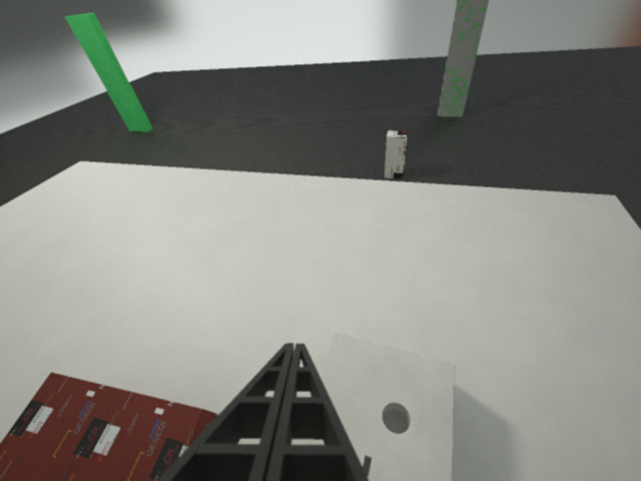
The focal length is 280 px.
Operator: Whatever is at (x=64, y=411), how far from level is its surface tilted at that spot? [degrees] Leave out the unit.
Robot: 9
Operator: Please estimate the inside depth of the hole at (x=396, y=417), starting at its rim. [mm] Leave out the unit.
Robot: 17
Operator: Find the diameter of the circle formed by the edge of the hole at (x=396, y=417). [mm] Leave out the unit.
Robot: 20
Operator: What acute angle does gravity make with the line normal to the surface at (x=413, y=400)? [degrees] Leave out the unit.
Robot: 0
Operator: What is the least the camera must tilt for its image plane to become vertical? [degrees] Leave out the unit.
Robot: 43
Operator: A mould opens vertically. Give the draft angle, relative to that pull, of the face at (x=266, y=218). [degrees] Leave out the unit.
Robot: 90
